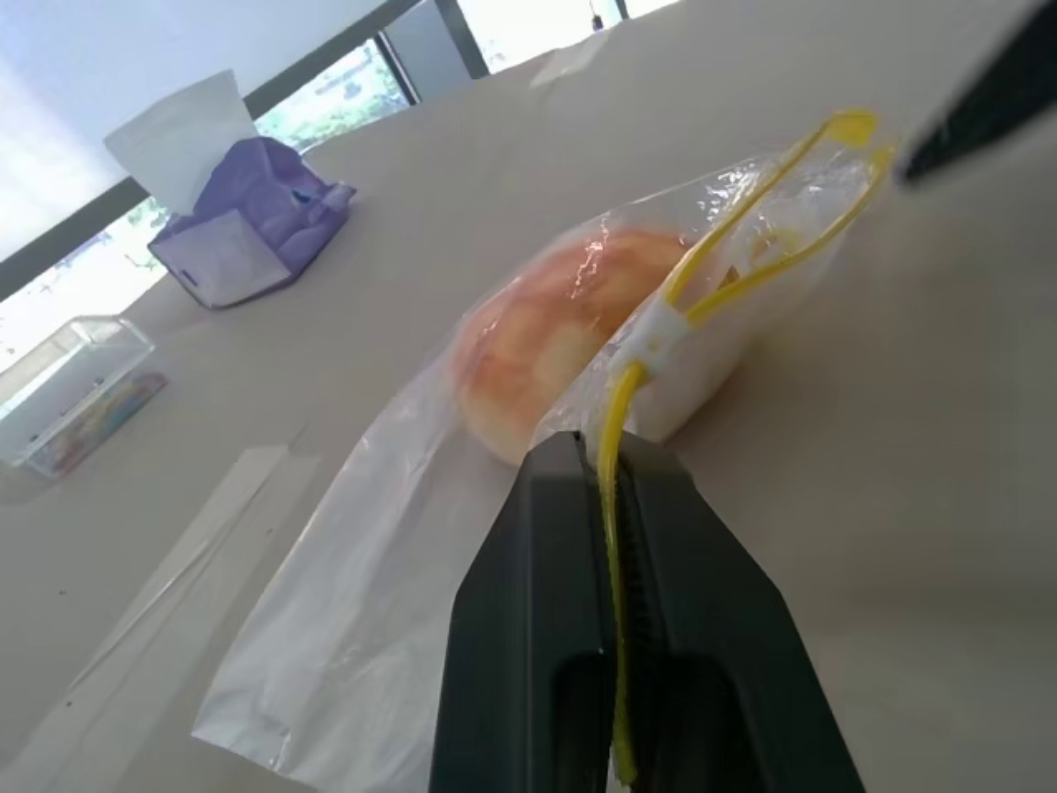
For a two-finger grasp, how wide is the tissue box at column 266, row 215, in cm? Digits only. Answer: 8.1
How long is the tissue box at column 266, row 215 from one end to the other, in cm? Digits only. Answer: 12.5
